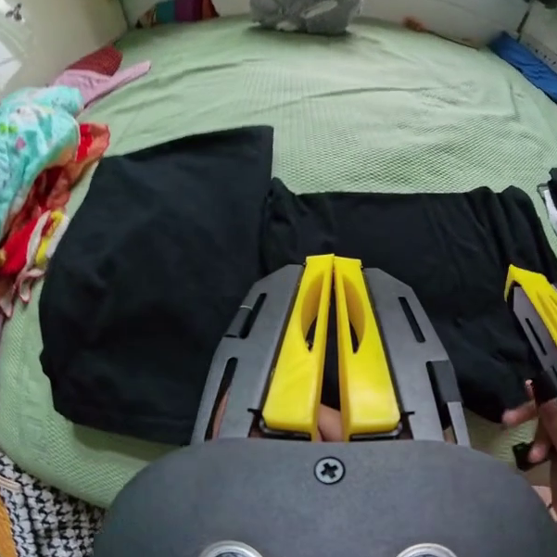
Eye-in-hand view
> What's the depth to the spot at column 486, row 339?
about 208 millimeters
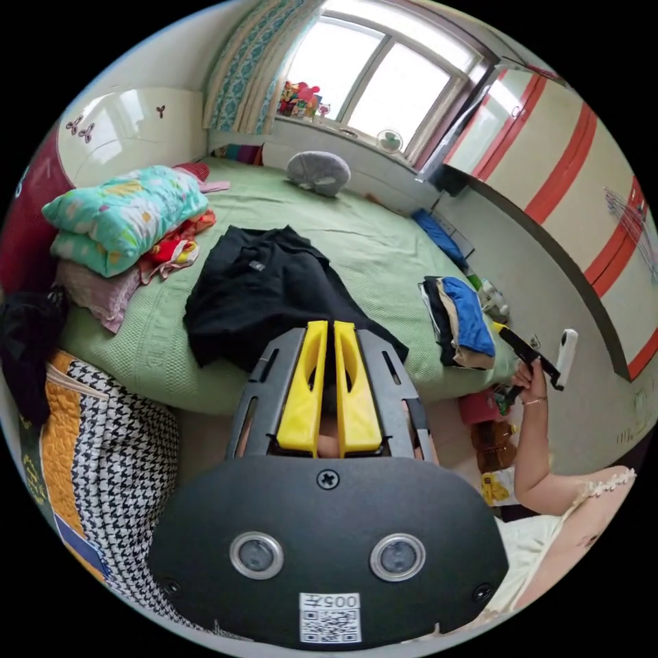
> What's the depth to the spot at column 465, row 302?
about 533 millimeters
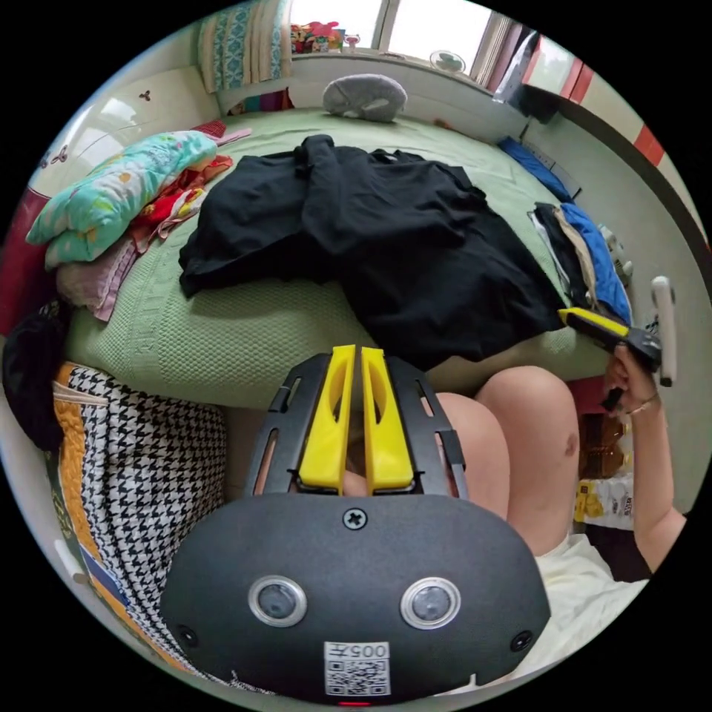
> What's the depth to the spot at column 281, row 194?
about 224 millimeters
